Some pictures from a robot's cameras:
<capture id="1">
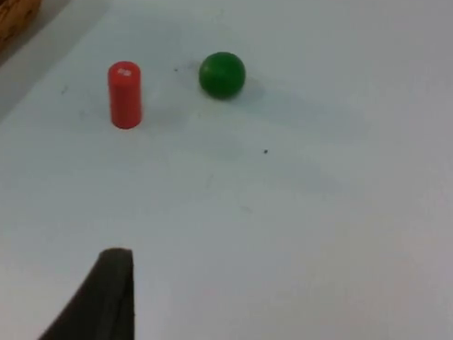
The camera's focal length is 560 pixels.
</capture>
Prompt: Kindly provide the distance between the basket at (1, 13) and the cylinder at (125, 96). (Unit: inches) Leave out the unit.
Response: 6.0

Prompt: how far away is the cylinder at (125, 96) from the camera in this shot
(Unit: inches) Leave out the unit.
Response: 18.8

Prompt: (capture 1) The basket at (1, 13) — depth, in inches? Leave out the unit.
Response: 20.8

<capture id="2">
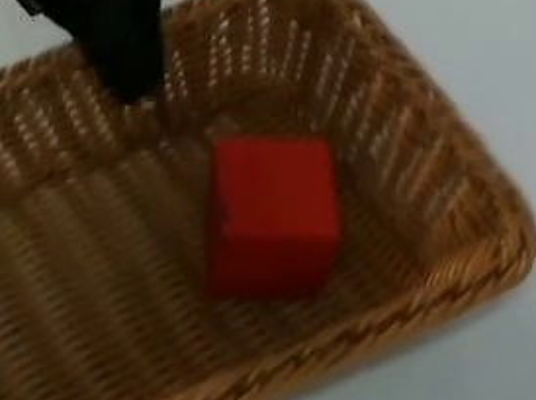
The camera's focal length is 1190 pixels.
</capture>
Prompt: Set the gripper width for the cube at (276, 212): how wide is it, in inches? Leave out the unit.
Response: 2.1

